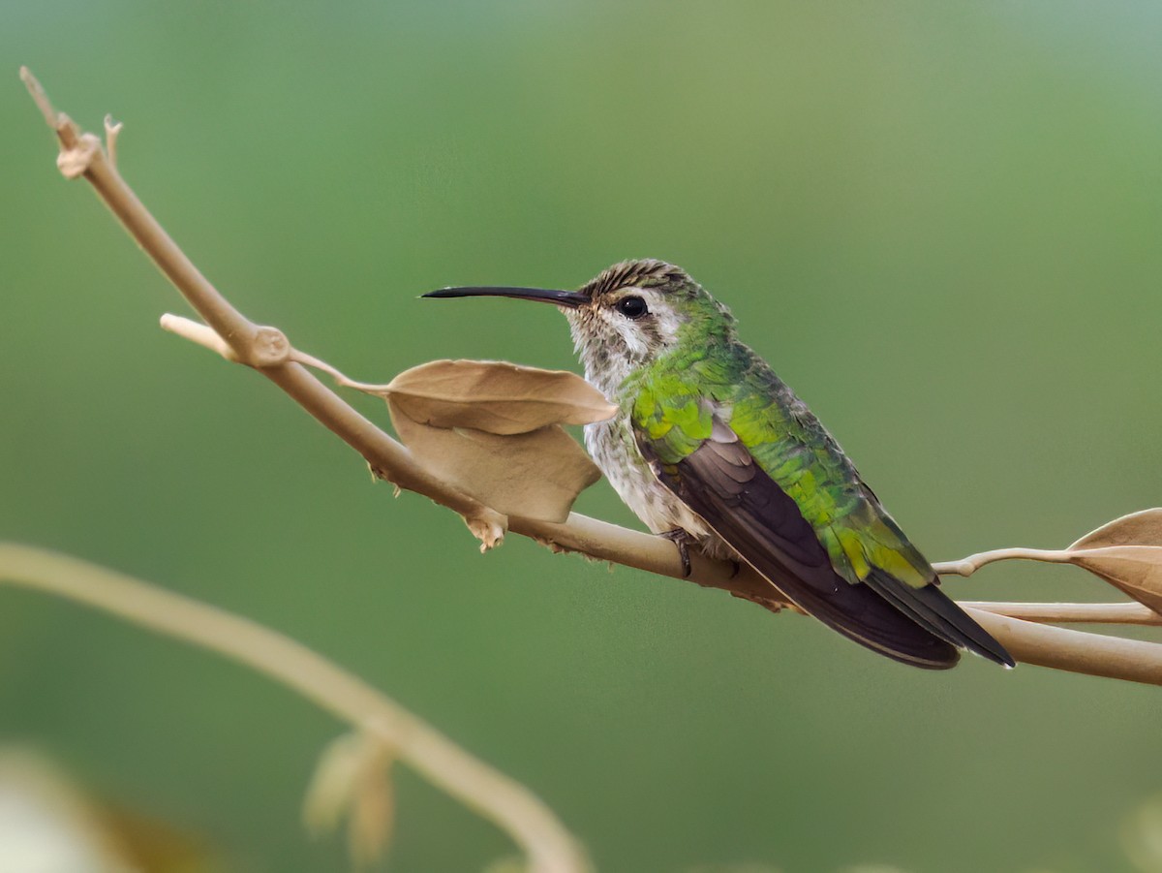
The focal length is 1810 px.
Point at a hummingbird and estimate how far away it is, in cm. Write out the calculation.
Position in the image: (745, 464)
Edge pixels: (452, 287), (1010, 664)
Apparent span = sqrt((1010 - 452)**2 + (664 - 287)**2) = 673 px
Real span ~ 9.4 cm
Depth = focal length * real span / apparent span = 1810 * 9.4 / 673 = 25.3 cm
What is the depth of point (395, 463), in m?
0.168
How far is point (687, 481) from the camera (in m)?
0.243
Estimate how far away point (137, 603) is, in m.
0.215
